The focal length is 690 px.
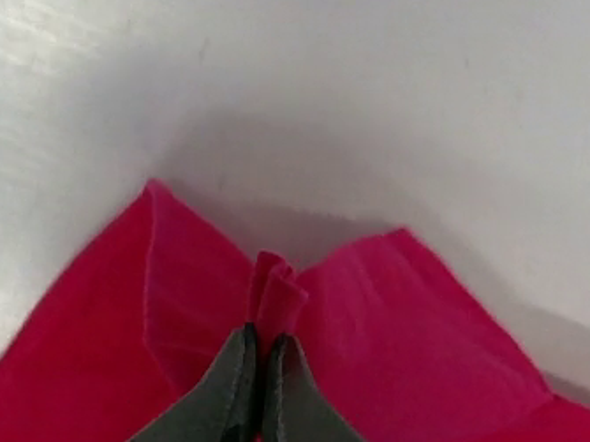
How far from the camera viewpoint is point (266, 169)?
1.032 feet

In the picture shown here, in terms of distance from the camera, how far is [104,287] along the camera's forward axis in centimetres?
29.6

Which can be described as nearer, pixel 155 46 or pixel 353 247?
pixel 155 46

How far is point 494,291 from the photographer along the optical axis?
357 mm

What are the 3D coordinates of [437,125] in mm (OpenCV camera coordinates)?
(68, -45, 331)

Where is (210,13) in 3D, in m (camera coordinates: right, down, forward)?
(-0.036, -0.087, 0.296)

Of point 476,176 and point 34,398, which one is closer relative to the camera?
point 34,398

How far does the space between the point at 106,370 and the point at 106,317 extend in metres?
0.023

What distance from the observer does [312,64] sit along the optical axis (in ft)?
1.021

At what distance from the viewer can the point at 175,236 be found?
0.971 ft

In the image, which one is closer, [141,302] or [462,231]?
[141,302]

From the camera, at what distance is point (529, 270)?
1.183ft

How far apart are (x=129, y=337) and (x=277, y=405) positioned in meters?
0.208

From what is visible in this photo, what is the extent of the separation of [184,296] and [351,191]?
0.096 m

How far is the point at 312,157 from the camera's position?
0.319m

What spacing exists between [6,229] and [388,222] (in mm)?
173

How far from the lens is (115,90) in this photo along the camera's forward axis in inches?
11.49

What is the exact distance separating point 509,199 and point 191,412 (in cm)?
28.5

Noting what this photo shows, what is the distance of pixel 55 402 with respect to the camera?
29.4 cm

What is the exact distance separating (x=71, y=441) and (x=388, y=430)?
0.477 feet

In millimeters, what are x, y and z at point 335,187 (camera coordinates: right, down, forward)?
(19, -15, 324)
